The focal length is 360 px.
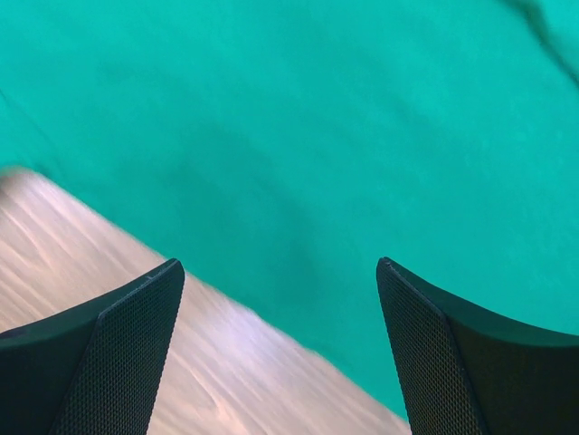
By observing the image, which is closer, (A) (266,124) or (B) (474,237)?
(A) (266,124)

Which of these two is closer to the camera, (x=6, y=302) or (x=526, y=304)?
(x=6, y=302)

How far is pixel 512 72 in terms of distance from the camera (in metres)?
0.233

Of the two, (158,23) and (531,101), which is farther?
(531,101)

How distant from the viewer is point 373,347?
0.250 metres

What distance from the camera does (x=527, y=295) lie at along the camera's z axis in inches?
10.08

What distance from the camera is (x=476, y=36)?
0.749ft

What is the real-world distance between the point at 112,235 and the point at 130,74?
9.9cm

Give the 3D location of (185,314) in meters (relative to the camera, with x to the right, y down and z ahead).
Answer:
(-0.071, 0.063, 0.235)

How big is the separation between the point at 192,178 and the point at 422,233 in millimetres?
157

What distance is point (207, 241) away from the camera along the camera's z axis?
0.752ft

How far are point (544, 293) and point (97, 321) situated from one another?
0.290 meters

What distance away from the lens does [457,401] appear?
0.254ft

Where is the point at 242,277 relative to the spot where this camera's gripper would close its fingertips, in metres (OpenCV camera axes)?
(-0.027, 0.019, 0.085)

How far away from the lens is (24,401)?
6.3 cm

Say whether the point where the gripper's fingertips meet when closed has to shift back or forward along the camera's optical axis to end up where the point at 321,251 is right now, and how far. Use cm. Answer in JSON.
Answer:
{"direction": "forward", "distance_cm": 8.8}

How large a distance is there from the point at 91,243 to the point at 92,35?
0.410ft

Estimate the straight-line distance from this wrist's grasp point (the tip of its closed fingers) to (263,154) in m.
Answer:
0.098

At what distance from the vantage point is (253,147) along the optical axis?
0.224m

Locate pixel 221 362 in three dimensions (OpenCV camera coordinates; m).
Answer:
(-0.048, 0.097, 0.241)

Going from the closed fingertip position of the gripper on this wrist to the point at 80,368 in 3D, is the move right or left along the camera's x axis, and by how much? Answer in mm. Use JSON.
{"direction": "left", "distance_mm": 41}

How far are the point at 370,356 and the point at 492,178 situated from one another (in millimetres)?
149

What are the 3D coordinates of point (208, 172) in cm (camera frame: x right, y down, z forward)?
(-5.3, -2.9, 22.4)

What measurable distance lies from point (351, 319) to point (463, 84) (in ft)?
0.570

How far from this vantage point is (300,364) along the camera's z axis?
9.71 inches
